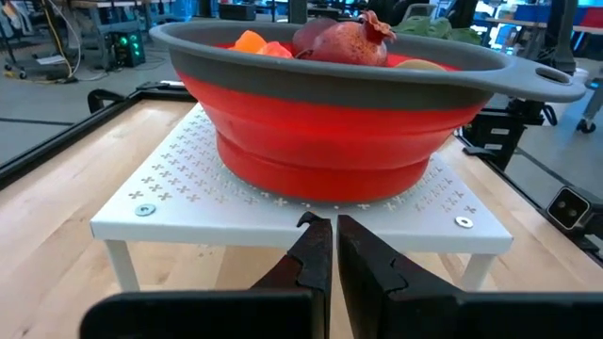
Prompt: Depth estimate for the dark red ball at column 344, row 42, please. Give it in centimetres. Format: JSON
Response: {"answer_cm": 16.0}

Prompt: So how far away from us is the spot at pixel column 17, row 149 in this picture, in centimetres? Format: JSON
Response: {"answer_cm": 225.5}

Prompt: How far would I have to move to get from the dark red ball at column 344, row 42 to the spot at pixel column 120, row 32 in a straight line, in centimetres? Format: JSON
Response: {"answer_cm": 557.3}

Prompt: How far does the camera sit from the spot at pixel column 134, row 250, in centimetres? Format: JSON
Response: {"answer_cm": 31.8}

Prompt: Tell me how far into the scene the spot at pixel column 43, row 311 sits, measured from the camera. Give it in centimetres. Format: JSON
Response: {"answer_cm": 25.1}

